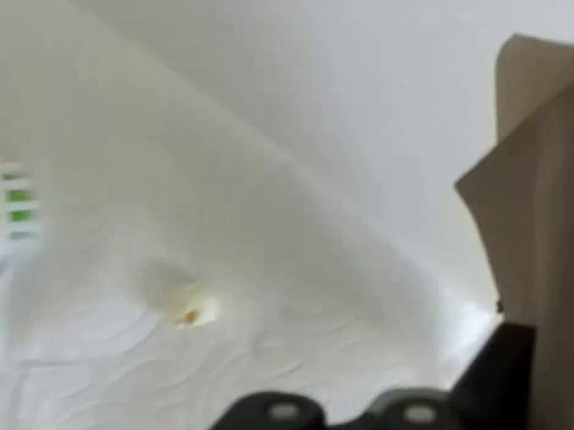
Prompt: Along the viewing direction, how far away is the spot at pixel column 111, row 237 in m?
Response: 0.30 metres

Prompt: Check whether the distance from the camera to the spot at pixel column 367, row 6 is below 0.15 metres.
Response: no

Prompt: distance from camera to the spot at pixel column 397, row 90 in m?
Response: 0.27 metres

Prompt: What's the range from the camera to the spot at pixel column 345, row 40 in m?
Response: 0.28 metres

